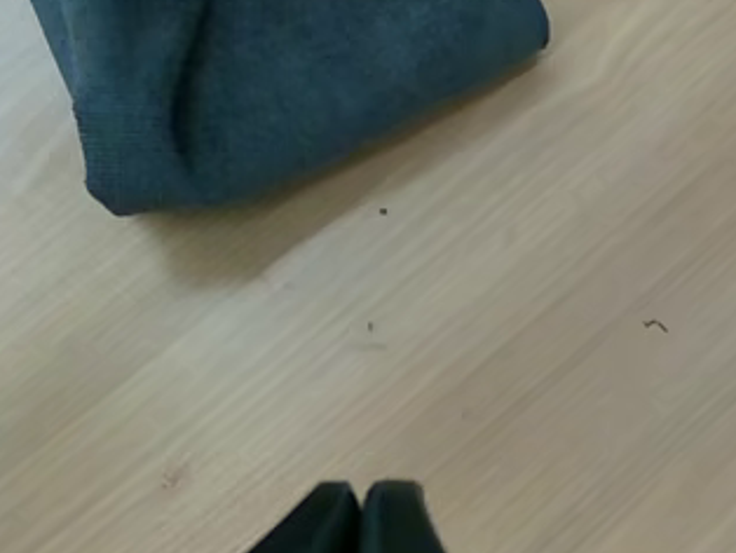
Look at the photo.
Relative to the camera, the spot at pixel (191,85) sits at a depth of 373 millimetres.
Along the camera's viewing axis, the spot at pixel (643,399) is 341 millimetres out.
The Euclidean distance from the spot at pixel (244,495) to the spot at pixel (191,85) measures 162 millimetres.
In this image, the depth of the spot at pixel (291,172) is roughly 373 millimetres.
The z-distance from the camera to the spot at pixel (329,301) is 365 millimetres.
